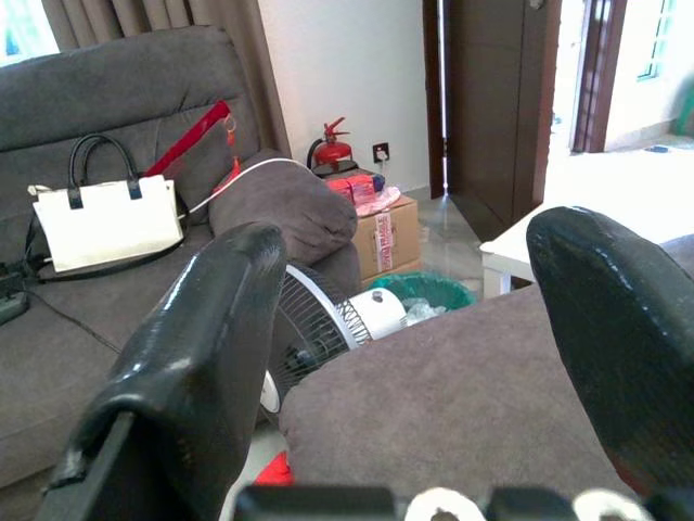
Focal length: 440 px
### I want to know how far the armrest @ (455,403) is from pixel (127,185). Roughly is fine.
~96 centimetres.

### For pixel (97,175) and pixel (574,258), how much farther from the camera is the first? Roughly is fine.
~106 centimetres.

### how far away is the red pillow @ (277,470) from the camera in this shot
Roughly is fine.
~47 centimetres.

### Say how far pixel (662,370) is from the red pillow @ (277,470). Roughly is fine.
~48 centimetres.

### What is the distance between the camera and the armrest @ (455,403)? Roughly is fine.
~40 centimetres.

